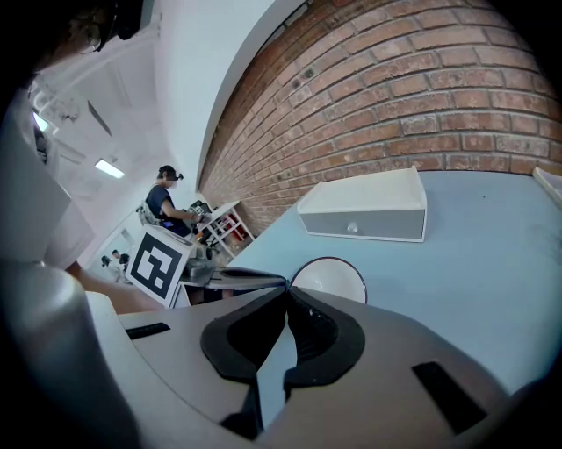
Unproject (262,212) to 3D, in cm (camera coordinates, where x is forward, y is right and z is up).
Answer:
(133.9, -25.1, 9.8)

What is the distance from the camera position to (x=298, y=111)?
0.455 meters

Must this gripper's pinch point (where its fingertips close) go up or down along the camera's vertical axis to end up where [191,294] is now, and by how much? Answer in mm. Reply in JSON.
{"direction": "down", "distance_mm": 21}

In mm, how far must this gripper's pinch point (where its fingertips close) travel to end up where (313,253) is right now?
180

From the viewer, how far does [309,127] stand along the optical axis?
0.475 m

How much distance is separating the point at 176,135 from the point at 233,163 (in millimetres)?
1352

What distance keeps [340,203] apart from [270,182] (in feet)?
2.419

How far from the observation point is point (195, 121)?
79.4 cm

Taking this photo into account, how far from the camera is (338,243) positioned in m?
0.260

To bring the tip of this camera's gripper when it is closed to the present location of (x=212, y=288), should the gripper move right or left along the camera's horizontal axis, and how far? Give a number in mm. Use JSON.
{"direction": "left", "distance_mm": 71}

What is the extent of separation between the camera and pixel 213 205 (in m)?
3.101

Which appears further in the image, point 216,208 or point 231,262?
point 216,208

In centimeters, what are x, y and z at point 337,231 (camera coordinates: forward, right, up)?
(26.5, 10.5, -2.0)

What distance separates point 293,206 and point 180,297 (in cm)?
48.2

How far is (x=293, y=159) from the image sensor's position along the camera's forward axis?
0.641 m

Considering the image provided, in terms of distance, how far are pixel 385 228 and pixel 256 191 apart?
1071 millimetres

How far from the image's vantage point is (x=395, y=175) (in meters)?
0.214

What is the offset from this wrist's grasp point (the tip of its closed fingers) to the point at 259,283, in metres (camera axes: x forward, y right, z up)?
(0.041, -0.025, -0.020)

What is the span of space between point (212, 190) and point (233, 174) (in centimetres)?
133.4

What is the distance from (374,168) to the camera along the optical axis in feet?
1.353

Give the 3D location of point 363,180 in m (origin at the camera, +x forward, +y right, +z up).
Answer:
(0.268, 0.171, 0.095)

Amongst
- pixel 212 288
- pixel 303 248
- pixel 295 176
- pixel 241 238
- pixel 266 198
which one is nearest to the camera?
pixel 212 288

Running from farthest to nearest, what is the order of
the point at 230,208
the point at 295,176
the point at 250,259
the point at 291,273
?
the point at 230,208
the point at 295,176
the point at 250,259
the point at 291,273

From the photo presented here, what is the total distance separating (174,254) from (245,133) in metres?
0.894

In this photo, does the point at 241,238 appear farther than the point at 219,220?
Yes

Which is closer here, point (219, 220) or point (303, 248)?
point (303, 248)

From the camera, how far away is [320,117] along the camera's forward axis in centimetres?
41.9
